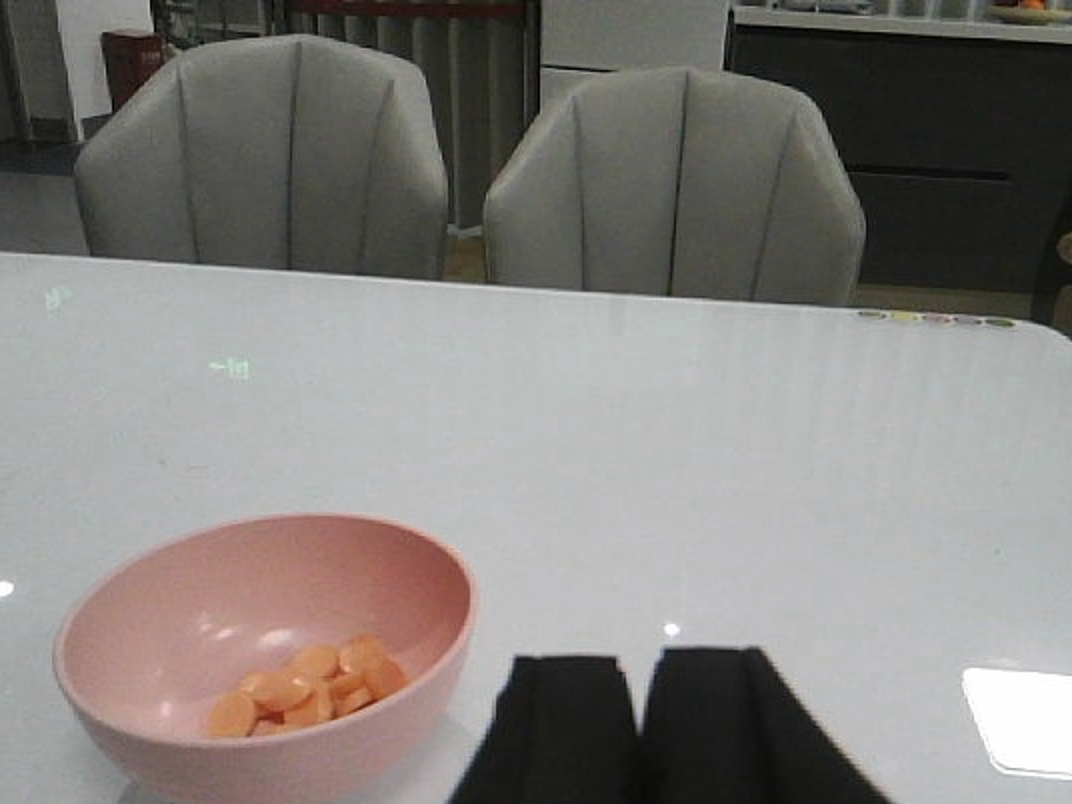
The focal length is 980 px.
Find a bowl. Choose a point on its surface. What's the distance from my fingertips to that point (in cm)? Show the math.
Where the fingertips would meet: at (641, 727), depth ≈ 11.7 cm
Bowl: at (225, 601), depth ≈ 37.2 cm
Forward = object depth - fingertip depth = 37.2 - 11.7 = 25.5 cm
Right of the fingertips ≈ -15.0 cm
Down from the fingertips ≈ 2.2 cm
Straight-line distance = √(forward² + right² + down²) = √(25.5² + (-15.0)² + 2.2²) = 29.7 cm
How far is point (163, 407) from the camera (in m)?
0.627
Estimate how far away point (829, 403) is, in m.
0.692
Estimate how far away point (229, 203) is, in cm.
133.5
